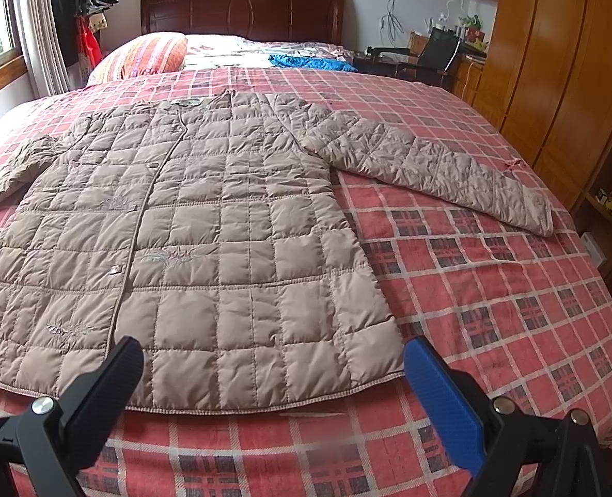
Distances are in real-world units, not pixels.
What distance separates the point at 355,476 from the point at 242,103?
0.568 metres

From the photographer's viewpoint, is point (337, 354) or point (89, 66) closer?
point (337, 354)

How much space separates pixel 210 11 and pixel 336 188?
2.678 m

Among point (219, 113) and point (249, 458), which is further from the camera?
point (219, 113)

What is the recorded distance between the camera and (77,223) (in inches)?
11.61

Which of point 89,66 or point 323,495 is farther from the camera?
point 89,66

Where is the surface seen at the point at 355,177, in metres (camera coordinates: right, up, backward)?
(0.068, 0.096, -0.422)

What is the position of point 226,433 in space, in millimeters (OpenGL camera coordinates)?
(-54, -132, -194)

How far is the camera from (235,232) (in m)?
0.308

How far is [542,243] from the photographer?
387mm

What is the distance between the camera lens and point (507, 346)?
0.881 ft

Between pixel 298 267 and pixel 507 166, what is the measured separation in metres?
0.502

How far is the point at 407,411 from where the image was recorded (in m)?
0.220

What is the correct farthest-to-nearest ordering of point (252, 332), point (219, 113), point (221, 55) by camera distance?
point (221, 55), point (219, 113), point (252, 332)

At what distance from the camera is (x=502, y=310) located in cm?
29.8

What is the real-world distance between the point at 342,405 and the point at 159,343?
0.487 ft

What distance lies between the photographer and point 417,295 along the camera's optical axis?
0.303m

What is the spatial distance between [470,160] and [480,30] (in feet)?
9.907

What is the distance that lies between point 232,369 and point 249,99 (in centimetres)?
49.3

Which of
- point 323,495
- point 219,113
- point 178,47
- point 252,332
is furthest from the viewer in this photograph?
point 178,47

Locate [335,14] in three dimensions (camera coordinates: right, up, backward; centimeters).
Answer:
(31.4, 208.8, -228.2)

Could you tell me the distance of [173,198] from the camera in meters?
0.333

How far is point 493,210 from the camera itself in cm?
40.3
